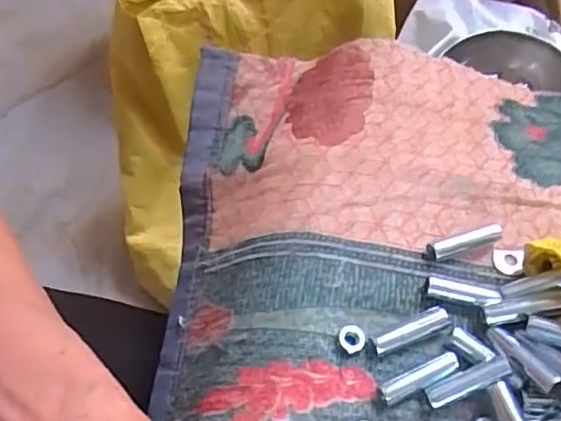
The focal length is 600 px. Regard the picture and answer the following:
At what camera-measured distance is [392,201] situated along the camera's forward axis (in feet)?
1.133

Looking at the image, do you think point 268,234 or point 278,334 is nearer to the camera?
point 278,334

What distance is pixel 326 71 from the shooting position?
40.6cm

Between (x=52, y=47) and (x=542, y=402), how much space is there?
2.951 feet

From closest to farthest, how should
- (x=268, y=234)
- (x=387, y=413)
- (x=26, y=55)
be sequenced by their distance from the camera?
(x=387, y=413), (x=268, y=234), (x=26, y=55)

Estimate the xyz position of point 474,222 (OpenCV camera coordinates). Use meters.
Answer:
(0.113, 0.007, 0.348)

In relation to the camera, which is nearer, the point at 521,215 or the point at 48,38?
the point at 521,215

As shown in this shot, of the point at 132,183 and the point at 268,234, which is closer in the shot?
the point at 268,234

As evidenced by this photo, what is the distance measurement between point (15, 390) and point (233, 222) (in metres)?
0.166

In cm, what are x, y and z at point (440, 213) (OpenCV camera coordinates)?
(9.3, 0.2, 34.8)

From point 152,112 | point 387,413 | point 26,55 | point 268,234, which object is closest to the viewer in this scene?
point 387,413

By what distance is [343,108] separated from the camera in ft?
1.237

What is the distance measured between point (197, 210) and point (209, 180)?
0.070 feet

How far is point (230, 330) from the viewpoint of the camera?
0.327 m

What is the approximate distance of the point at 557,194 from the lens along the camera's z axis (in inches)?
14.10

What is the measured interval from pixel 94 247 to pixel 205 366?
0.586 meters

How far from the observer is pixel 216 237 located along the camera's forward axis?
1.255 ft

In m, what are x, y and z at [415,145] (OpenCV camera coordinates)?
(0.082, -0.039, 0.364)

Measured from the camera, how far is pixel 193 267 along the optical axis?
0.383m

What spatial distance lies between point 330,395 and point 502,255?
12.7 centimetres

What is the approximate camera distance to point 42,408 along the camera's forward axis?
242 mm

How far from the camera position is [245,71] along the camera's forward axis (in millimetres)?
418

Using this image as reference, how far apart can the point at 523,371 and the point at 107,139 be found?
0.772 m
